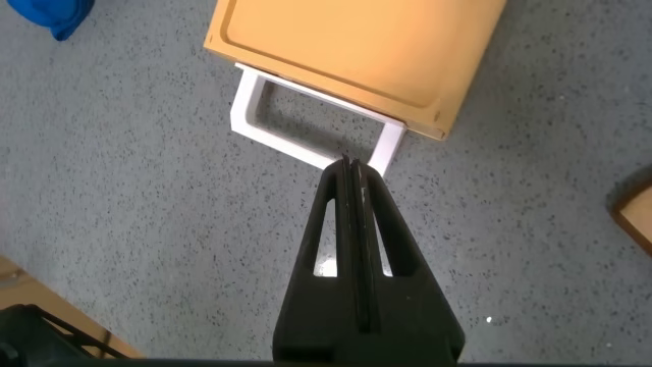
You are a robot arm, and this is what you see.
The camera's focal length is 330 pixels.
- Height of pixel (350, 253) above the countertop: 21 centimeters
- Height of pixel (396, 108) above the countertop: 8 centimeters
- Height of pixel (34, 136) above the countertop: 0 centimeters
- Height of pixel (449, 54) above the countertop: 7 centimeters
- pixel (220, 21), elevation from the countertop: 8 centimeters
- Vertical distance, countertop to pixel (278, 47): 7 centimeters
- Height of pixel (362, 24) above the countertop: 7 centimeters
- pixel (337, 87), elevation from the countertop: 8 centimeters
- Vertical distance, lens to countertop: 30 centimeters
